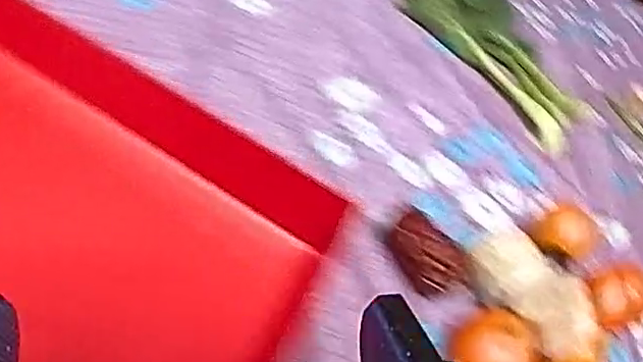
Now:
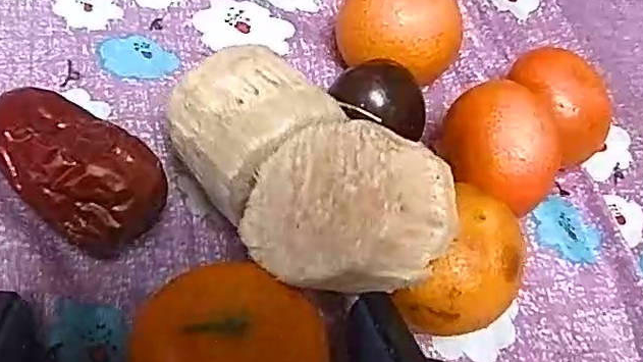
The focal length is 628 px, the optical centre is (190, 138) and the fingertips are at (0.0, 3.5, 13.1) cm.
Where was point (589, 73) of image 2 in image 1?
out of view
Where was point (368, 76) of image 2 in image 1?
[553, 256]
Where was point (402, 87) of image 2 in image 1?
[566, 263]
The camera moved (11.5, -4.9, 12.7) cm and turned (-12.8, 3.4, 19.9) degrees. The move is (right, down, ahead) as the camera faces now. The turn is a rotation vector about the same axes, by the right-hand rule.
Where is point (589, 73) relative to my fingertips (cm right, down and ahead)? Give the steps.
In image 1: out of view, so can't triangulate
Depth ≈ 14.7 cm
Right of the camera ≈ 11.0 cm
Down from the camera ≈ -1.8 cm
From the fingertips = (right, down, depth) − fingertips = (11.0, -1.8, 14.7) − (0.0, 3.5, 13.1) = (11.0, -5.3, 1.6) cm
Between the fingers? no
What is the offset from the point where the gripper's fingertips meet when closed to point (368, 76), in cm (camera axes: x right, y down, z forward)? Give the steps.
In image 1: (553, 256)
Lens distortion: too large to triangulate
Depth ≈ 14.4 cm
Right of the camera = (x − centre x) × depth ÷ focal length = (368 − 190) × 14.4 ÷ 628 = 4.1 cm
Down from the camera = (y − centre y) × depth ÷ focal length = (76 − 138) × 14.4 ÷ 628 = -1.4 cm
From the fingertips = (right, down, depth) − fingertips = (4.1, -1.4, 14.4) − (0.0, 3.5, 13.1) = (4.1, -4.9, 1.3) cm
Between the fingers? no
